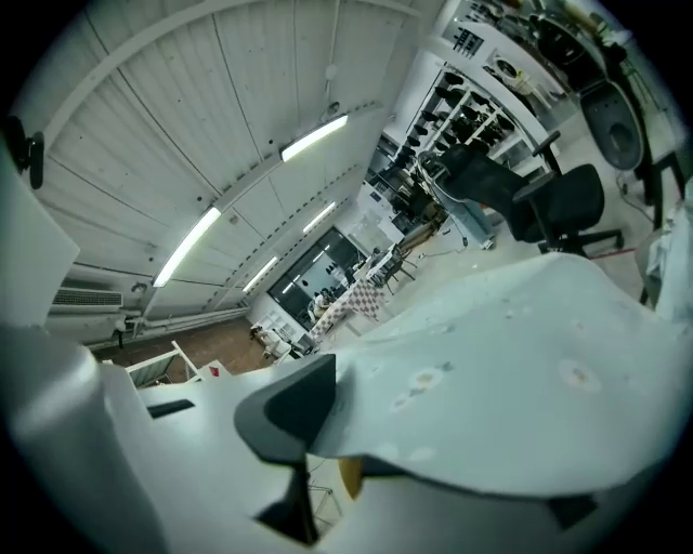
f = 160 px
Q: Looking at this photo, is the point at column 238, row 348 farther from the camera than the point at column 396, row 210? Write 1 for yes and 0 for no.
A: 0
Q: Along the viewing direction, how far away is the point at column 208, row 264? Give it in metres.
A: 2.5
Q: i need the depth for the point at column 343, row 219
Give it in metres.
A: 5.5
